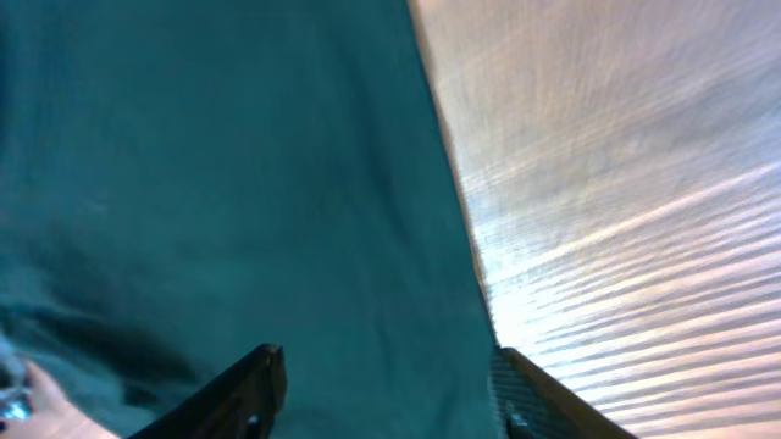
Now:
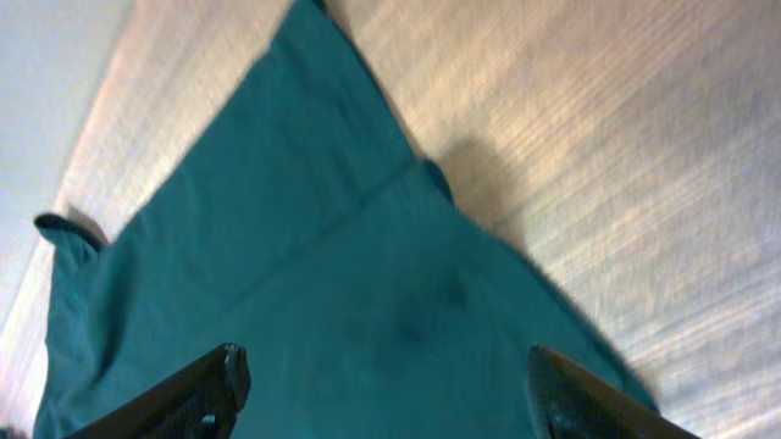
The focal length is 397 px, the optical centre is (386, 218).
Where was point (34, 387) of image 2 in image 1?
out of view
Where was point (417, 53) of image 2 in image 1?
out of view
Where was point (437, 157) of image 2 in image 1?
out of view
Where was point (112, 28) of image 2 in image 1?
out of view
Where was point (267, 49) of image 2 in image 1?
out of view
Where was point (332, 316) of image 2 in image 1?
[315, 41]
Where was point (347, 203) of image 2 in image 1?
out of view
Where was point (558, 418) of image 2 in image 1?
on the gripper
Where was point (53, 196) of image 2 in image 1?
out of view
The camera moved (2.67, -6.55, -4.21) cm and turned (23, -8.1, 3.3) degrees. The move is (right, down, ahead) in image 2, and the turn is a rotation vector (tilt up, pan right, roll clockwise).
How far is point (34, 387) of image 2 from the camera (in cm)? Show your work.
In image 1: out of view, so can't triangulate
Estimated depth ≈ 52.5 cm
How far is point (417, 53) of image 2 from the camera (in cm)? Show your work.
In image 1: out of view, so can't triangulate
Estimated depth ≈ 21.8 cm
